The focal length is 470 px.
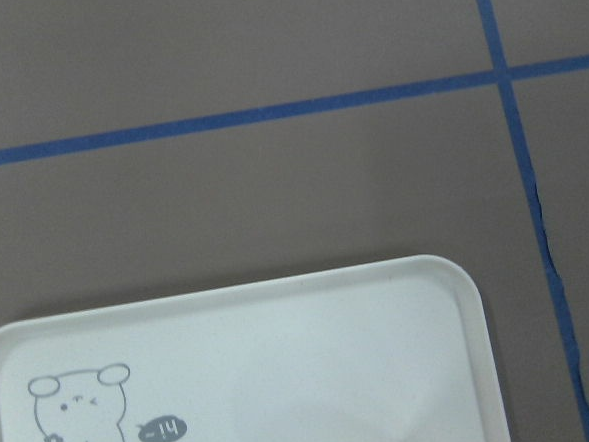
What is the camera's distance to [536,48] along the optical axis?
1.063 feet

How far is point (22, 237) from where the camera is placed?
28.9cm

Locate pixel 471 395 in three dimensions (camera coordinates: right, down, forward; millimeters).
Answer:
(111, 110, 293)

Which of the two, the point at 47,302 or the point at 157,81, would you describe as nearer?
the point at 47,302

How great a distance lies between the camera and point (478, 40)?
1.057 ft

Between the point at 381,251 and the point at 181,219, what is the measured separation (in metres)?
0.130

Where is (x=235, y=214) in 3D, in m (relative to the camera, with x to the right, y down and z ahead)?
(-0.038, -0.004, 0.299)

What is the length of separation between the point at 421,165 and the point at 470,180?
0.112 ft

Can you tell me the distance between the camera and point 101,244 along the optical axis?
0.957 ft

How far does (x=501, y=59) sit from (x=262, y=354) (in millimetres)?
255

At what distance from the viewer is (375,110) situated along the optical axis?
1.024 feet

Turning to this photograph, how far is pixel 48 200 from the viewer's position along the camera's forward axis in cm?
29.3

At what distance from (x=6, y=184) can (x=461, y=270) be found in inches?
11.45

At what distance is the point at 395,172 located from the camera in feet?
1.011

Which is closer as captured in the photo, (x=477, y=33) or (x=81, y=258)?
(x=81, y=258)

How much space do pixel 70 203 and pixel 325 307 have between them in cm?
17.4

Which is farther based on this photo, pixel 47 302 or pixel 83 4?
pixel 83 4

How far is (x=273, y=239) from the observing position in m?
0.299

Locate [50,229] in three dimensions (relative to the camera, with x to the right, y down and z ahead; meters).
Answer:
(-0.153, 0.005, 0.291)

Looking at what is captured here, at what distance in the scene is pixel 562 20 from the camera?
12.90 inches

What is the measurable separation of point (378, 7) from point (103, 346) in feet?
0.938
